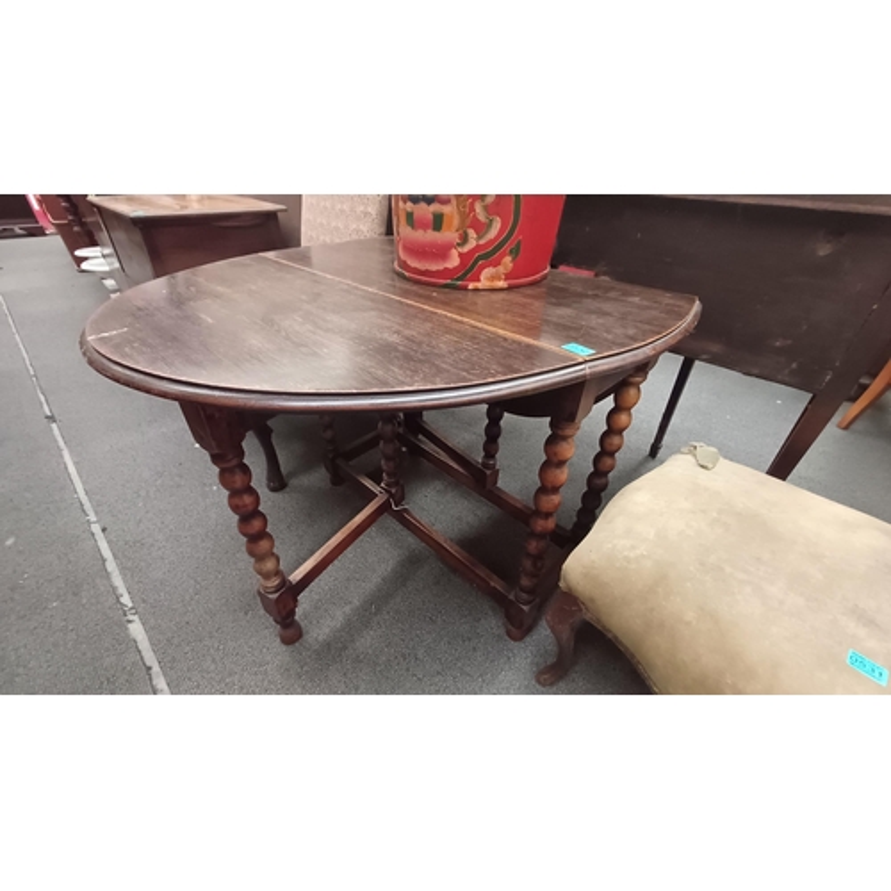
Looking at this photo, what's the depth of the oval table top at (369, 335)? Roughly is fine.
867mm or so.
